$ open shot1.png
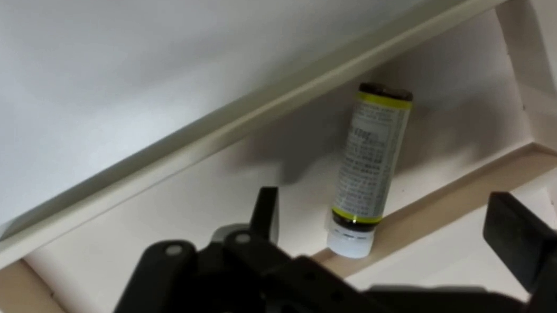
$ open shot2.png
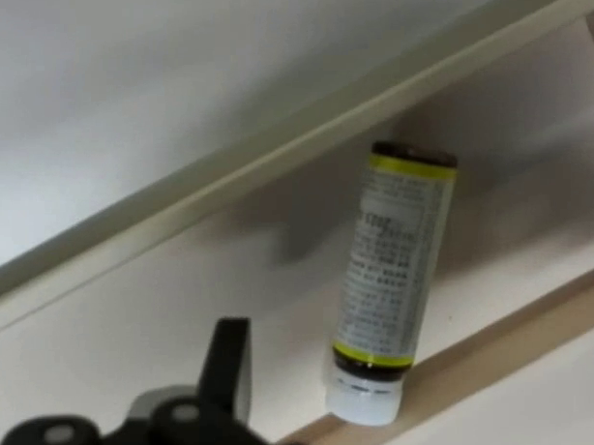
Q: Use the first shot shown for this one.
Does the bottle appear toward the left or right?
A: right
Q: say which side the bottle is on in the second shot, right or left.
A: right
